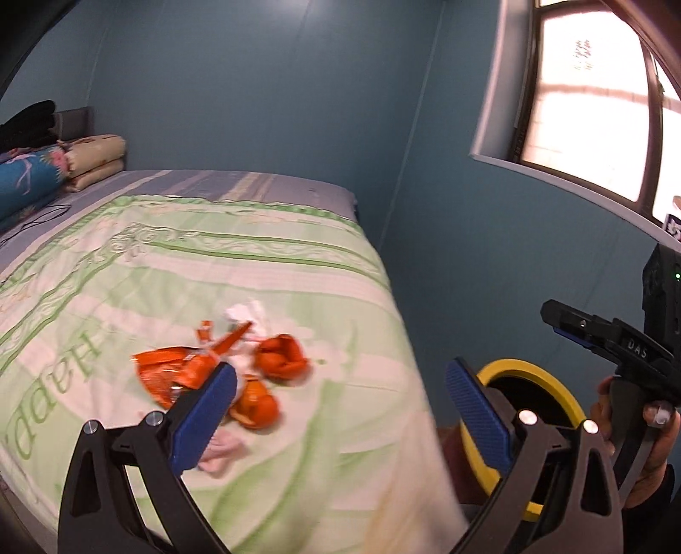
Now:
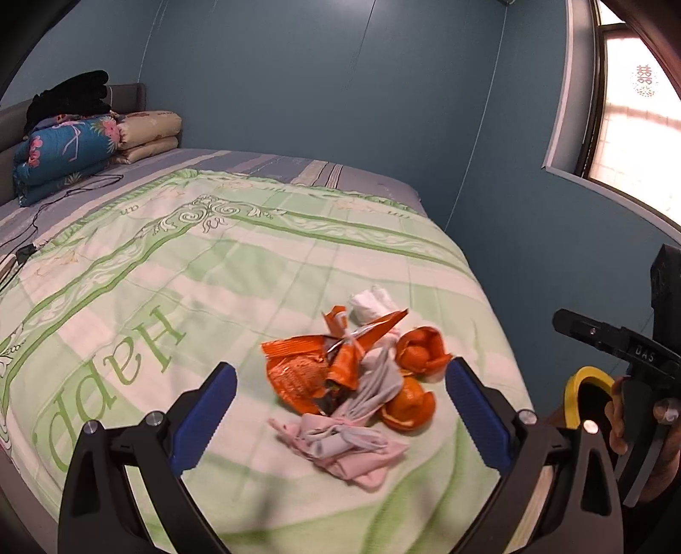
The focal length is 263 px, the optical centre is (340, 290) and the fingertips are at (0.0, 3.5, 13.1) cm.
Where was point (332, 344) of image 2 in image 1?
[192, 353]
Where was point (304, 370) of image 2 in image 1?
[169, 375]
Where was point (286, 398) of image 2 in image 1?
[158, 398]
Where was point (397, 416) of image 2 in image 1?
[247, 416]
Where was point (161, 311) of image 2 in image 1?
[87, 334]
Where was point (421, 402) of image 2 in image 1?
[258, 404]
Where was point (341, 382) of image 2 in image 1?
[185, 384]
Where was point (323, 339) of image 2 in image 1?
[185, 350]
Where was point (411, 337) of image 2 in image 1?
[264, 345]
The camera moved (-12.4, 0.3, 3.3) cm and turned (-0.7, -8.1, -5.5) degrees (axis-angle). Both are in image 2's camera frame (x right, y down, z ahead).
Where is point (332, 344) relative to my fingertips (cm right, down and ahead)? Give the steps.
In image 1: (192, 353)
Lens distortion: too large to triangulate
Estimated depth ≈ 23.3 cm
Right of the camera = (x − centre x) × depth ÷ focal length = (332 − 340) × 23.3 ÷ 263 = -0.7 cm
Down from the camera = (y − centre y) × depth ÷ focal length = (344 − 290) × 23.3 ÷ 263 = 4.8 cm
From the fingertips = (right, down, depth) − fingertips = (-0.7, 4.8, 23.3) − (0.0, 3.5, 13.1) = (-0.7, 1.3, 10.2) cm
If I closed now, would that point be between the fingertips? no
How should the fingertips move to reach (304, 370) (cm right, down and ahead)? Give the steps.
In image 1: (169, 375)
Lens distortion: too large to triangulate
Estimated depth ≈ 20.8 cm
Right of the camera ≈ -3.0 cm
Down from the camera ≈ 6.7 cm
From the fingertips = (right, down, depth) − fingertips = (-3.0, 6.7, 20.8) − (0.0, 3.5, 13.1) = (-3.0, 3.2, 7.7) cm
If I closed now, would that point be between the fingertips? no
